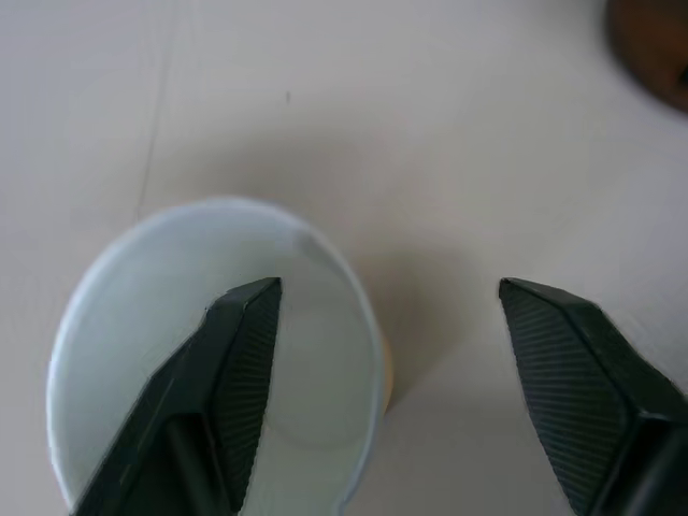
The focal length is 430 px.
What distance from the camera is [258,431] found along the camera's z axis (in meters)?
0.08

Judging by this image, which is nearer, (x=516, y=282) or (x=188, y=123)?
(x=516, y=282)

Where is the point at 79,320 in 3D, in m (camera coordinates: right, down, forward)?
(-0.063, 0.015, 0.099)

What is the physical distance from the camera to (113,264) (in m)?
0.10

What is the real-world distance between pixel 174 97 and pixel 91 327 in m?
0.15

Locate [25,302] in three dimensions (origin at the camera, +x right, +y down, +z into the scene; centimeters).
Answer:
(-16.0, 2.2, 21.0)

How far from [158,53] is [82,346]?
185mm

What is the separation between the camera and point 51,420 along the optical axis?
9.5cm

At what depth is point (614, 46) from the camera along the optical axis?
0.542 ft

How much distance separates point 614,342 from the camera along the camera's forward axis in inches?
2.70

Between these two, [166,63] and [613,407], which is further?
[166,63]

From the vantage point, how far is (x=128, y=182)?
0.21 m

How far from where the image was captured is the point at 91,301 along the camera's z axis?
10.0cm

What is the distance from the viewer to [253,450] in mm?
76

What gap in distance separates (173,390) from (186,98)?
19.1 cm

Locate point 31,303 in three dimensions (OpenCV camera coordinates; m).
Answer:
(-0.156, 0.022, 0.209)

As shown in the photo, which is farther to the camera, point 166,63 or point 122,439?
point 166,63

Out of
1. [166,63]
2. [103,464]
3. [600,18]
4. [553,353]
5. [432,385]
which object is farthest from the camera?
[166,63]

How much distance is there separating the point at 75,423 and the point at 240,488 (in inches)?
2.07

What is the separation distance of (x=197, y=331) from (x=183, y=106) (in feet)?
0.58

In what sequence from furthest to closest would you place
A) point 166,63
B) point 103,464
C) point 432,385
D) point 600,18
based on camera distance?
point 166,63 → point 600,18 → point 432,385 → point 103,464

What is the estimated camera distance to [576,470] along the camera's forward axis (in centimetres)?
7.0
